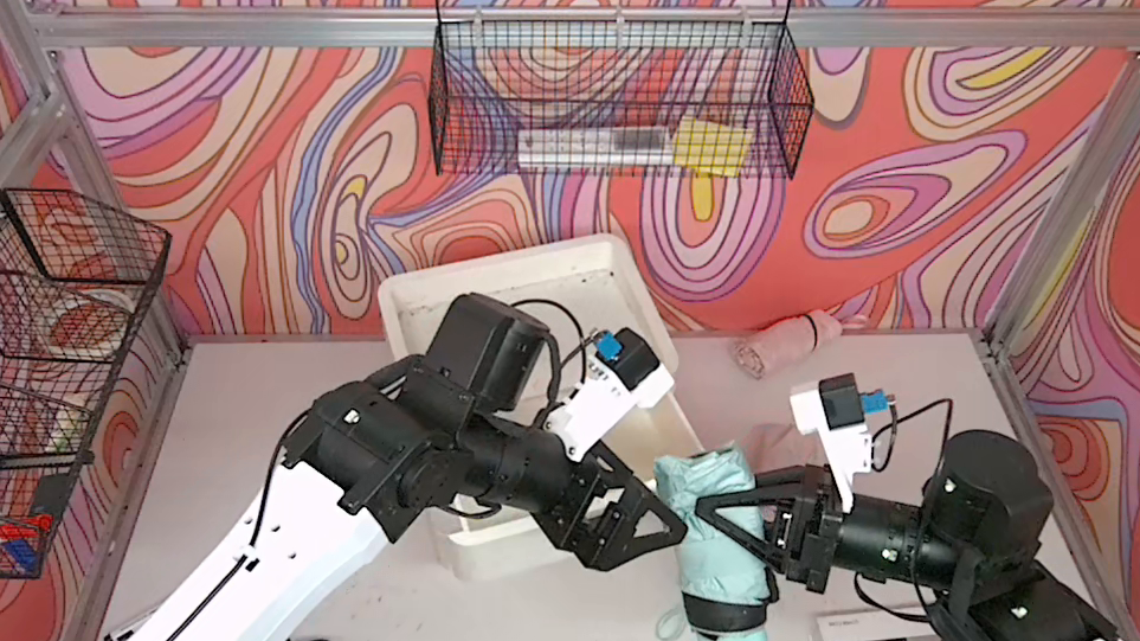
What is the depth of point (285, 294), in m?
1.21
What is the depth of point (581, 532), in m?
0.58
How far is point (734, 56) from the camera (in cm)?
97.7
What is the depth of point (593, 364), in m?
0.59
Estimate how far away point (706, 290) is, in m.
1.22
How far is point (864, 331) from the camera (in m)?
1.26
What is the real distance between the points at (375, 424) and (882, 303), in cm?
95.9
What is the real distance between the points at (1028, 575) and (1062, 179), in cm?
69.6
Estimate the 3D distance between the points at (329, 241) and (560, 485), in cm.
70.0
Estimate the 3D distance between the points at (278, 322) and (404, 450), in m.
0.85
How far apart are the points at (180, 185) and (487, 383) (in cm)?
73.3
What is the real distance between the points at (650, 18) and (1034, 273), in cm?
64.7
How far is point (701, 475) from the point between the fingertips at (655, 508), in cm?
4.6
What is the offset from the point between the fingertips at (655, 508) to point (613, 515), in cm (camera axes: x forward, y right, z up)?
-9.0, -3.8, 0.5
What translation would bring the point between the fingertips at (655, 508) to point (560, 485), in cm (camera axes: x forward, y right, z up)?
-7.5, -7.3, 2.4
